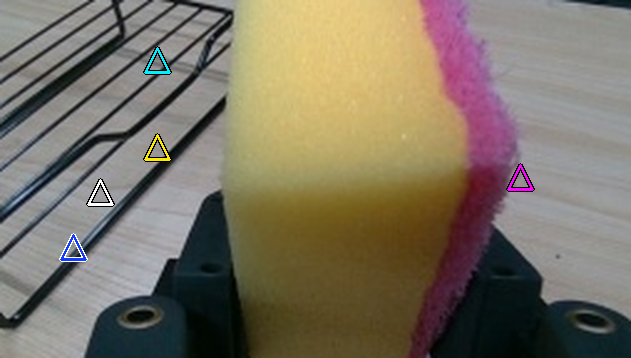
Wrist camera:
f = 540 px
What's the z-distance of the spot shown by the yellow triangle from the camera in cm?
roughly 27.6 centimetres
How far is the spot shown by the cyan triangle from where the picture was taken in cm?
roughly 33.7 centimetres
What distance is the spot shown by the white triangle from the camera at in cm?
roughly 25.4 centimetres
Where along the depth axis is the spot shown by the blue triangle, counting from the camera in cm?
roughly 23.0 centimetres
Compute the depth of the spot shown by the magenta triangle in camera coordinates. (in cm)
roughly 25.0 centimetres
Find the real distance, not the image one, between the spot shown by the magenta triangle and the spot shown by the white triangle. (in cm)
roughly 19.6 centimetres
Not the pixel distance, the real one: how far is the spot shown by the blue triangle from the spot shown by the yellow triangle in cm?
roughly 7.0 centimetres
